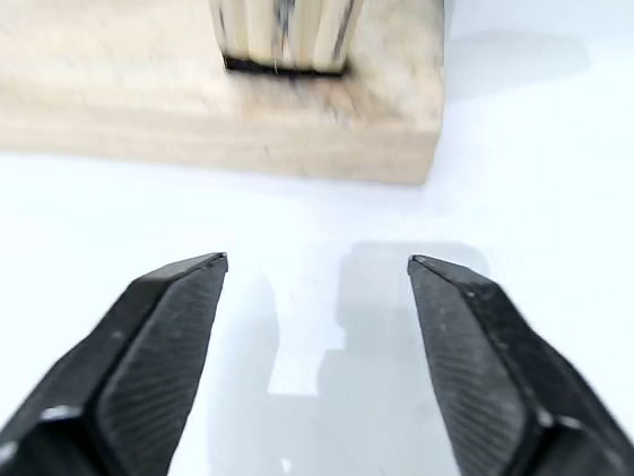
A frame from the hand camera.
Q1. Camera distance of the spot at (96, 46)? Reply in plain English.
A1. I'd estimate 13 centimetres.

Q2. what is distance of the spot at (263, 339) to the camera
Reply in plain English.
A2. Its depth is about 11 centimetres.

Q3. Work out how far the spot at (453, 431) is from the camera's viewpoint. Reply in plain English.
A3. I'd estimate 7 centimetres.

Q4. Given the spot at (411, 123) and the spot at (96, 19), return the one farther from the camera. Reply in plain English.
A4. The spot at (96, 19) is more distant.

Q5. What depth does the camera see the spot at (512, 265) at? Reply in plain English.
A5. The depth is 11 centimetres.

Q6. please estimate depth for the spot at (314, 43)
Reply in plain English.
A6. Approximately 11 centimetres.

